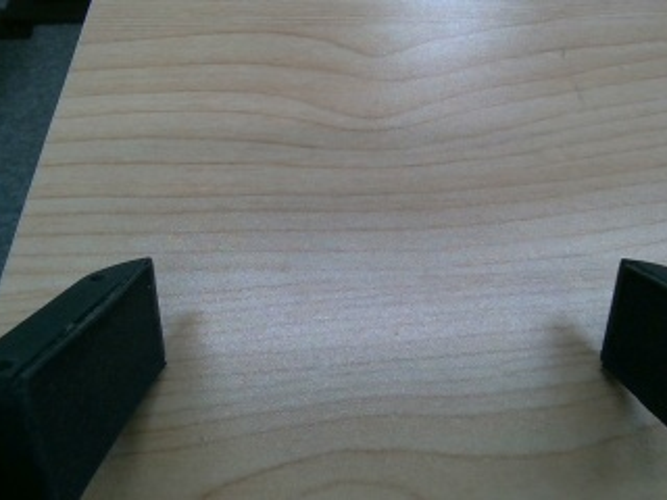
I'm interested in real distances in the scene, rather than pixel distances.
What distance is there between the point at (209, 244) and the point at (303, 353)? The distance is about 3.5 cm.
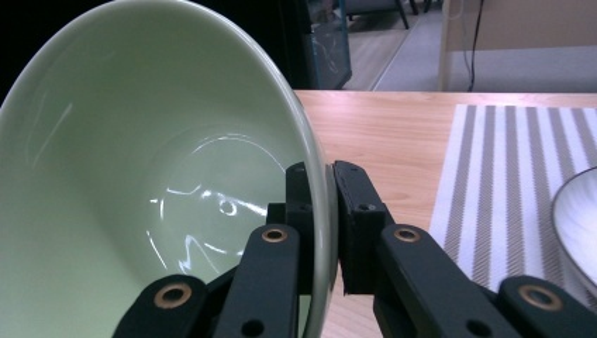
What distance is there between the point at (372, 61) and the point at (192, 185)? The distance is about 247.7 cm.
